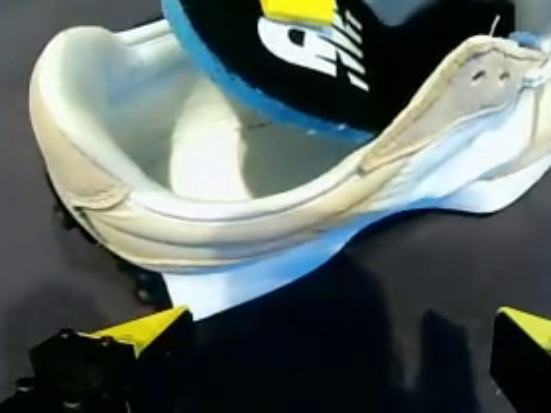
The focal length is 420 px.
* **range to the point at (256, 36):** 3.8 inches
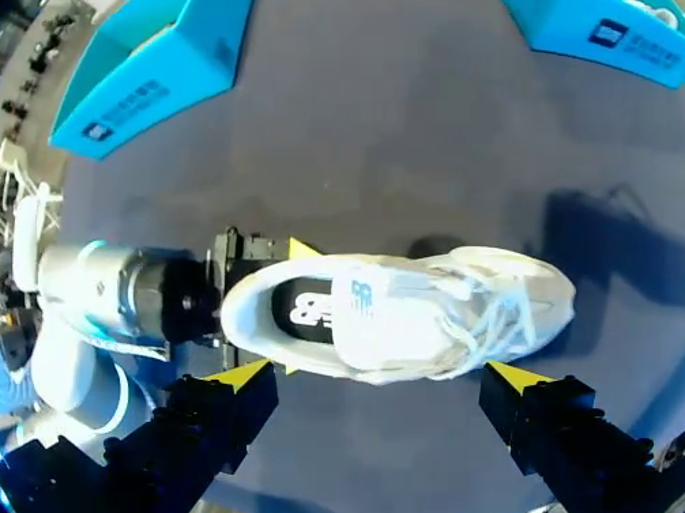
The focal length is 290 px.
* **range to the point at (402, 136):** 10.9 inches
